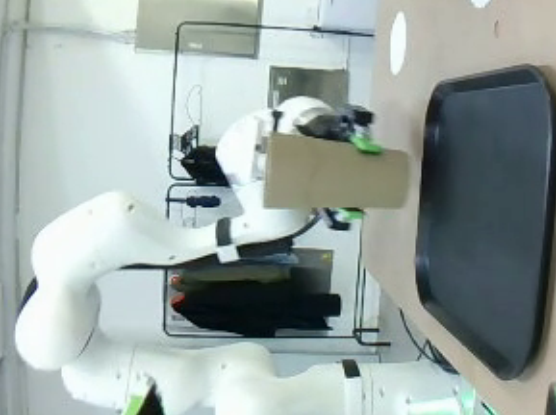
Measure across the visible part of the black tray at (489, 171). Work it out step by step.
Physical span ≈ 26.1 cm
Edges: (476, 354), (498, 72)
Span in pixels = √((498 − 476)² + (354 − 72)²) = 283 px
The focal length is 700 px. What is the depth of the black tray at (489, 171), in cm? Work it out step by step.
Distance from the camera = focal length × physical span / span in pixels = 700 × 26.1 / 283 = 64.6 cm
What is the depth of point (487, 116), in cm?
66.0
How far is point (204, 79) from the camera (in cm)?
428.4
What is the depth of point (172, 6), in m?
4.233
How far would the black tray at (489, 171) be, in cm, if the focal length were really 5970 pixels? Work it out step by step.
Distance from the camera = focal length × physical span / span in pixels = 5970 × 26.1 / 283 = 550.6 cm
